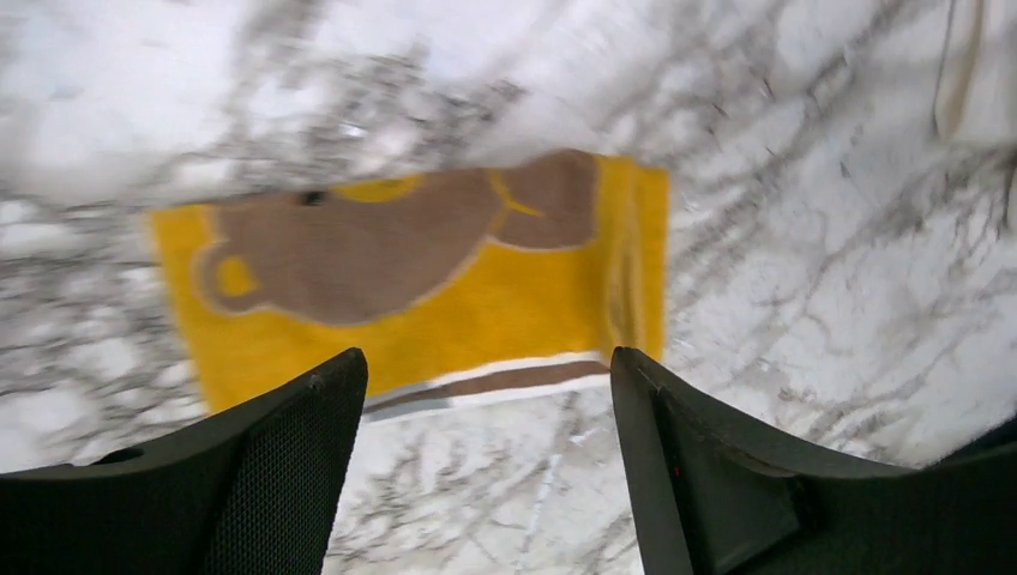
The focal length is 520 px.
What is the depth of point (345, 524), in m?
0.32
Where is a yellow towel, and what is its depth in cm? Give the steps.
Position in the image: (461, 270)
Opposite edges: (178, 316), (663, 246)
Span in the image = sqrt((663 - 178)^2 + (316 - 246)^2) = 490 px
Physical span ≈ 25.2 cm
Distance from the camera = focal length * physical span / span in the image = 520 * 25.2 / 490 = 26.7 cm
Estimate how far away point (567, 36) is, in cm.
26.7
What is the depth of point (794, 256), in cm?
32.3
